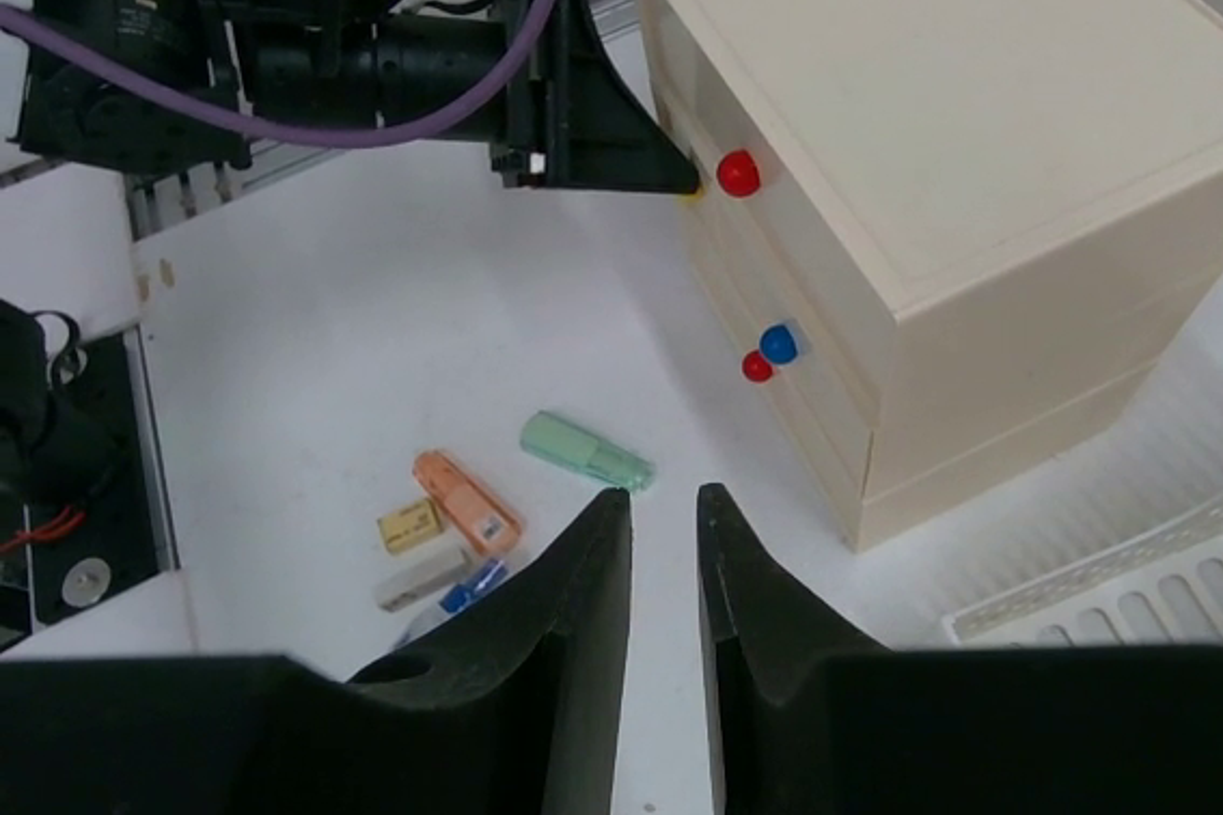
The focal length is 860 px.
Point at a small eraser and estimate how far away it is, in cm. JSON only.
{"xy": [410, 527], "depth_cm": 49.8}
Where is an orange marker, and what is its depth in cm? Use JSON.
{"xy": [490, 527], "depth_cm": 49.1}
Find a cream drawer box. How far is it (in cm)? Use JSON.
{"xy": [988, 152], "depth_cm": 29.0}
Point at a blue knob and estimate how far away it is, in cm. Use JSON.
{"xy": [779, 346], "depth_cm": 39.8}
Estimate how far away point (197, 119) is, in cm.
33.8
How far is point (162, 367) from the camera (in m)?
0.588
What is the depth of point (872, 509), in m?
0.415
